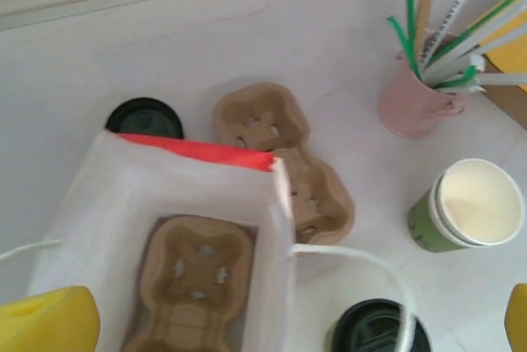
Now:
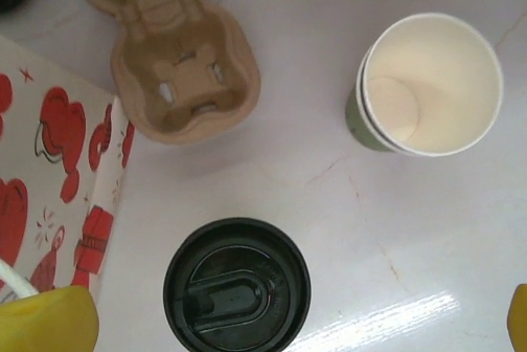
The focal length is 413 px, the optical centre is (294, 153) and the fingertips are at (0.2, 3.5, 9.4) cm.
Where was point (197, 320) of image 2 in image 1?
out of view
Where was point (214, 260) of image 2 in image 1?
[370, 327]
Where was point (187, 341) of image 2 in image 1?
out of view
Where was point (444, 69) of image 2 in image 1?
[479, 192]
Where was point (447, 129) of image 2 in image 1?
[492, 228]
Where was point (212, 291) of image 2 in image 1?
[372, 350]
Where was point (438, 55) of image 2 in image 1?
[474, 183]
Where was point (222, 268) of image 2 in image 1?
[375, 332]
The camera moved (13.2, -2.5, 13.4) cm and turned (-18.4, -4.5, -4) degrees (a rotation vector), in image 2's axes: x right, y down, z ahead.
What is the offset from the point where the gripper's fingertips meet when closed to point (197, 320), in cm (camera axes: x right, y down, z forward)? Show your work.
In image 1: out of view, so can't triangulate
Estimated depth ~ 23.2 cm
Right of the camera = (x - centre x) * depth / focal length = (197 - 294) * 23.2 / 413 = -5.4 cm
Down from the camera = (y - centre y) * depth / focal length = (320 - 153) * 23.2 / 413 = 9.4 cm
Offset = (right, down, depth) - fingertips = (-5.4, 9.4, 23.2) - (0.2, 3.5, 9.4) = (-5.6, 5.9, 13.8) cm
Is that point where the fingertips would close? no
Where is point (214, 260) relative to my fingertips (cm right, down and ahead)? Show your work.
In image 1: (370, 327)
Lens distortion: small
Corrected for the turn = (370, 327) rotated by (18.4, 4.5, 4) degrees = (390, 192)
Disparity in x = 390 - 214 = 176 px
Pixels from centre = 390 - 294 = 96 px
Depth = (focal length * move right - pixels from centre * move ahead) / disparity = (413 * 13.2 - 96 * 13.4) / 176 = (5451.6 - 1286.4) / 176 = 4165.2 / 176 = 23.7 cm
Right of the camera = (x - centre x) * depth / focal length = (214 - 294) * 23.7 / 413 = -4.6 cm
Down from the camera = (y - centre y) * depth / focal length = (260 - 153) * 23.7 / 413 = 6.1 cm
Offset = (right, down, depth) - fingertips = (-4.6, 6.1, 23.7) - (0.2, 3.5, 9.4) = (-4.8, 2.6, 14.3) cm
Is that point where the fingertips would close? no
